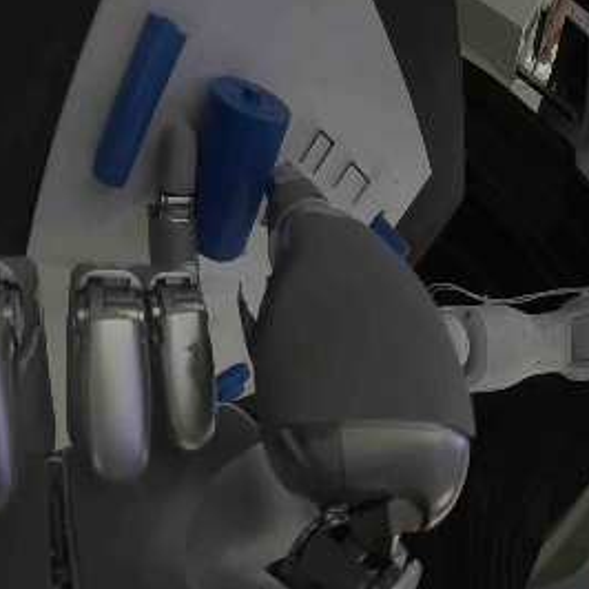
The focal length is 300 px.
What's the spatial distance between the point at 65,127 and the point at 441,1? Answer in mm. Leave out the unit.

259

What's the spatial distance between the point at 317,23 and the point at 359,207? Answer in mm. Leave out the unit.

151

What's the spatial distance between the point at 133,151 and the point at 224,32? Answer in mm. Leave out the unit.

52

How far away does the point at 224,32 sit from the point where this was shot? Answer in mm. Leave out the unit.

93

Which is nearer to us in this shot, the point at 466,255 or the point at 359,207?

point at 359,207

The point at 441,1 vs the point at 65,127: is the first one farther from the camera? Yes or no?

Yes.

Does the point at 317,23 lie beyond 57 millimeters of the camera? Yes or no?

Yes.

